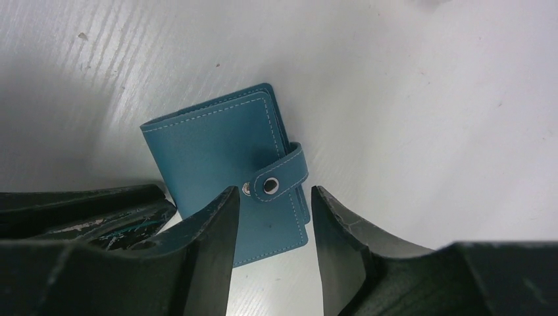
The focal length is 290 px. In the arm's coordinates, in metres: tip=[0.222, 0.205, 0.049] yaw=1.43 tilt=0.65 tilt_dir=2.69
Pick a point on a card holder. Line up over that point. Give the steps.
Card holder: pixel (220, 145)
Going straight down, the gripper lands at: (270, 184)
Offset right in the image ≈ -0.026 m
Offset up in the image ≈ 0.021 m
Image right, in the arm's axes = (cos(yaw), sin(yaw)) = (cos(1.43), sin(1.43)) = (0.140, 0.990)
Image up, in the arm's axes = (-sin(yaw), cos(yaw)) = (-0.990, 0.140)
Move = offset right × image right + offset up × image up = -0.026 × (0.140, 0.990) + 0.021 × (-0.990, 0.140) = (-0.024, -0.023) m
Goal = tip + move = (0.222, 0.205) + (-0.024, -0.023) = (0.198, 0.182) m
Distance to move = √((-0.024)² + (-0.023)²) = 0.033 m
Lined up to begin with (within 0.02 m)? 0.033 ≥ 0.02, so no
